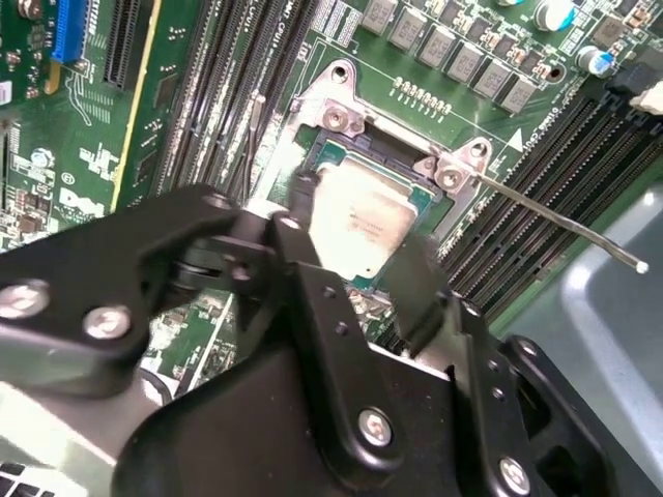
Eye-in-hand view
### How far are the spot at pixel (555,47) and the chip @ (365,220) from each other, in cm? Answer in a sentence.
The 3D distance between the spot at pixel (555,47) and the chip @ (365,220) comes to 8.3 cm.

### How far are the spot at pixel (133,150) and the spot at pixel (444,225) from each other, in cm? Answer in a sentence.
The 3D distance between the spot at pixel (133,150) and the spot at pixel (444,225) comes to 11.5 cm.

### How far are the spot at pixel (75,121) and the spot at pixel (171,173) from each other, in cm? Answer in a sentence.
The 3D distance between the spot at pixel (75,121) and the spot at pixel (171,173) comes to 4.1 cm.

